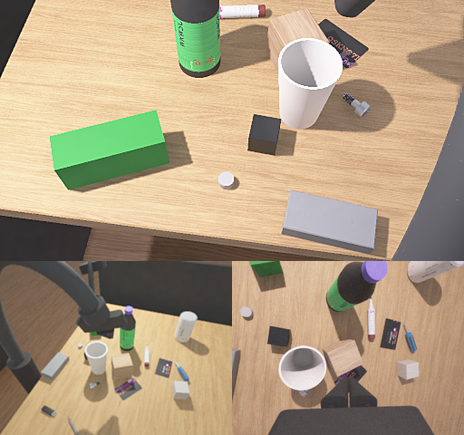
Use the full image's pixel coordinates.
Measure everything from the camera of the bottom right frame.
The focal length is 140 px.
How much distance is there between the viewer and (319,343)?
0.35m

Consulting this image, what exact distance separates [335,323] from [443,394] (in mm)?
480

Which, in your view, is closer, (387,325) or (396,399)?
(387,325)

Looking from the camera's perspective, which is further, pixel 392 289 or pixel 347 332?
pixel 392 289

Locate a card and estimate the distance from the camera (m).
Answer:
[353,373], 0.388 m

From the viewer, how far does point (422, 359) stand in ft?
1.51

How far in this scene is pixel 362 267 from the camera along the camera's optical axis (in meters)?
0.17

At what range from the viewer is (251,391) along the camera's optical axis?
0.31 metres

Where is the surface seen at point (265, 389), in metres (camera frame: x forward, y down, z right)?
(0.323, 0.097, -0.192)

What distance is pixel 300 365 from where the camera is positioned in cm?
33.6

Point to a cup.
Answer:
(302,367)

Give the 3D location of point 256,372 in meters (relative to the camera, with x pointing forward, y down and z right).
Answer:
(0.312, 0.054, -0.207)

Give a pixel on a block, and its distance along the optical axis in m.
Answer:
(343, 356), 0.298 m

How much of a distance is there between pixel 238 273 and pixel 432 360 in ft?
1.91

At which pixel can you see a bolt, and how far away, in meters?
(303,392), 0.329 meters

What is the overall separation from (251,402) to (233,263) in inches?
11.66

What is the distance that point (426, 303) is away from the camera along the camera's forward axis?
0.44 meters

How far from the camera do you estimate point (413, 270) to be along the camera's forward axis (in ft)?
1.24

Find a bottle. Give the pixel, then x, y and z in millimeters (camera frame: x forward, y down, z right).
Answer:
(355, 284), at (196, -90, 11)

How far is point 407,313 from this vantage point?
1.374ft

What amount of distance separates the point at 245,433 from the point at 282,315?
0.29m

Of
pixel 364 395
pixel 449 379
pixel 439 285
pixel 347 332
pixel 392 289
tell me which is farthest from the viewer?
pixel 449 379

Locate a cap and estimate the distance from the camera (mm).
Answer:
[246, 312], 282 mm
